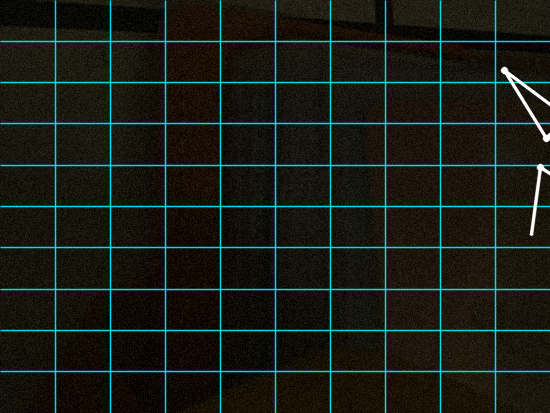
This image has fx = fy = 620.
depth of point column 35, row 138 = 92 millimetres
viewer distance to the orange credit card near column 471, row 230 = 101 millimetres
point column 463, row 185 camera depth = 101 millimetres
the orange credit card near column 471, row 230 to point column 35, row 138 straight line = 69 millimetres
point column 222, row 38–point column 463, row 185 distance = 46 millimetres
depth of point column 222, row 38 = 97 millimetres
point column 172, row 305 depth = 94 millimetres
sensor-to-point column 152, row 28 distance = 98 millimetres
